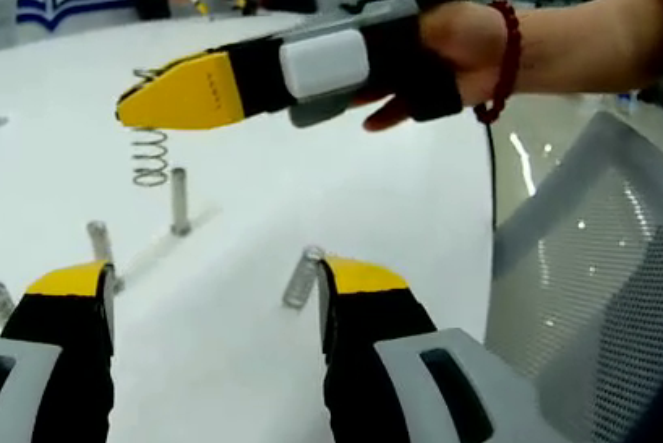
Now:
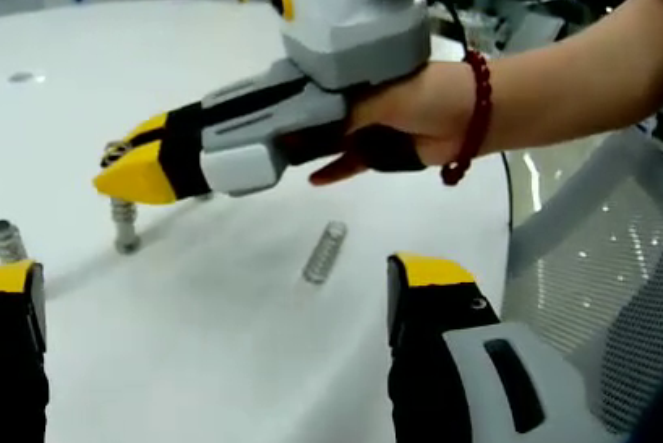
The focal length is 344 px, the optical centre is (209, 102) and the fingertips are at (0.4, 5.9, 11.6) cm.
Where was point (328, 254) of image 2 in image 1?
[306, 278]
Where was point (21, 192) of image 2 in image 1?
[8, 243]
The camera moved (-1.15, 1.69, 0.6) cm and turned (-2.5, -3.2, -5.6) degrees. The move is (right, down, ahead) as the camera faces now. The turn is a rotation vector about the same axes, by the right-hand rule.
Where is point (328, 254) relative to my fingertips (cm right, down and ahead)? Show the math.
Match in image 1: (306, 278)
Lens distortion: too large to triangulate
Depth ~ 20.2 cm
Right of the camera ~ 7.9 cm
Down from the camera ~ 10.1 cm
From the fingertips = (right, down, depth) - fingertips = (7.9, 10.1, 20.2) - (0.4, 5.9, 11.6) = (7.5, 4.2, 8.6) cm
Is that point where the fingertips would close? no
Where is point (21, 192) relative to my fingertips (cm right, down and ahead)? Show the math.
Match in image 1: (8, 243)
Lens distortion: too large to triangulate
Depth ~ 24.2 cm
Right of the camera ~ -15.2 cm
Down from the camera ~ 7.3 cm
From the fingertips = (right, down, depth) - fingertips = (-15.2, 7.3, 24.2) - (0.4, 5.9, 11.6) = (-15.6, 1.4, 12.6) cm
Is that point where the fingertips would close? no
